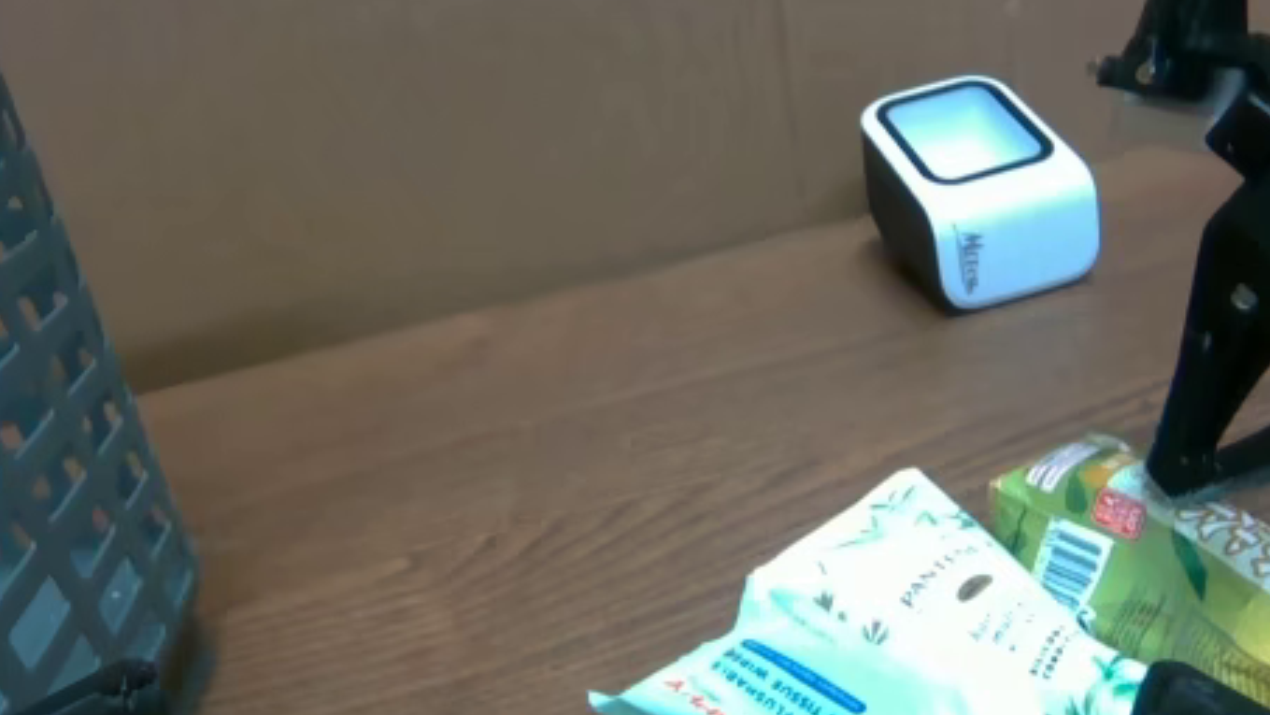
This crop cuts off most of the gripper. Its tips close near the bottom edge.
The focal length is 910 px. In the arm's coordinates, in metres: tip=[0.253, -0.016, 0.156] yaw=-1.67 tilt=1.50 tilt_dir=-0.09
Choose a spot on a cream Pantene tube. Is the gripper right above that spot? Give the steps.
Cream Pantene tube: pixel (901, 567)
Where the gripper would land: below the image
Error right in the image ≈ 0.061 m
Error up in the image ≈ 0.160 m
Image right, in the arm's axes = (cos(yaw), sin(yaw)) = (cos(-1.67), sin(-1.67)) = (-0.099, -0.995)
Image up, in the arm's axes = (-sin(yaw), cos(yaw)) = (0.995, -0.099)
Move = error right × image right + error up × image up = 0.061 × (-0.099, -0.995) + 0.160 × (0.995, -0.099) = (0.153, -0.077) m
Goal = tip + move = (0.253, -0.016) + (0.153, -0.077) = (0.406, -0.093) m
Length of the move = √(0.153² + (-0.077)²) = 0.171 m
Lined up (within 0.02 m)? 0.171 ≥ 0.02, so no
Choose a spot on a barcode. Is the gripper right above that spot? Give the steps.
Barcode: pixel (1075, 550)
Where the gripper would land: below the image
Error right in the image ≈ 0.114 m
Error up in the image ≈ 0.156 m
Image right, in the arm's axes = (cos(yaw), sin(yaw)) = (cos(-1.67), sin(-1.67)) = (-0.099, -0.995)
Image up, in the arm's axes = (-sin(yaw), cos(yaw)) = (0.995, -0.099)
Move = error right × image right + error up × image up = 0.114 × (-0.099, -0.995) + 0.156 × (0.995, -0.099) = (0.144, -0.129) m
Goal = tip + move = (0.253, -0.016) + (0.144, -0.129) = (0.397, -0.145) m
Length of the move = √(0.144² + (-0.129)²) = 0.193 m
Lined up (within 0.02 m)? 0.193 ≥ 0.02, so no
